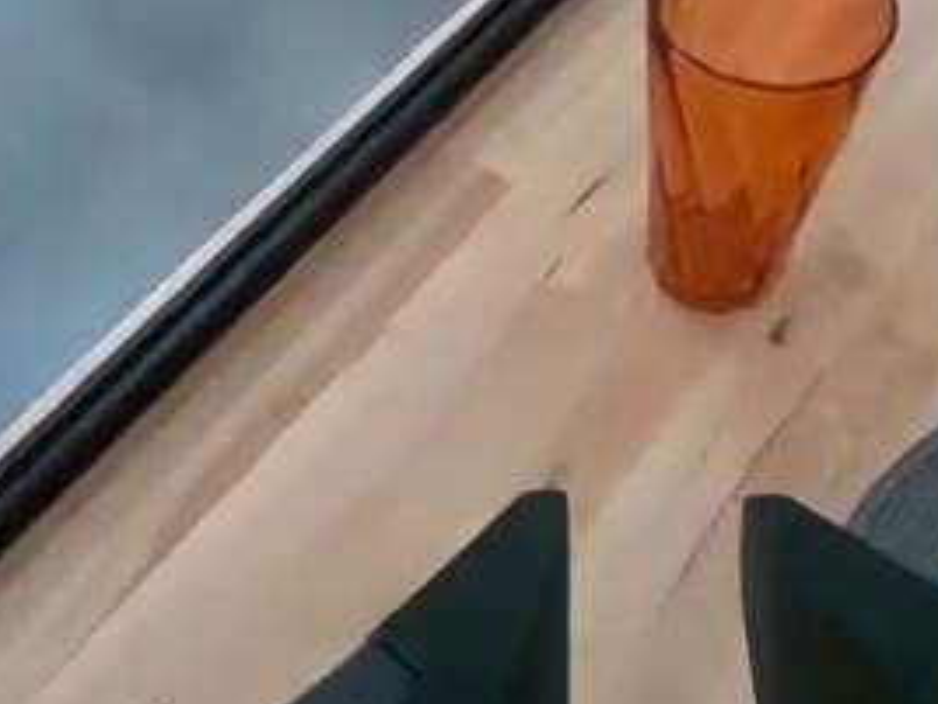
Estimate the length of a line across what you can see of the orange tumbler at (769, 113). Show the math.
Real span ≈ 7.5 cm
Opposite edges: (652, 113), (852, 113)
Span in pixels = 852 − 652 = 200 px
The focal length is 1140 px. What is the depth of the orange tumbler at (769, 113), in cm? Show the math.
Distance from the camera = focal length × real span / span in pixels = 1140 × 7.5 / 200 = 42.8 cm
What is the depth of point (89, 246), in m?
1.576
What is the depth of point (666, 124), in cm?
44.4
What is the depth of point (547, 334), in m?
0.524
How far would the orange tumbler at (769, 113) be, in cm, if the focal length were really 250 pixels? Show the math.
Distance from the camera = focal length × real span / span in pixels = 250 × 7.5 / 200 = 9.4 cm
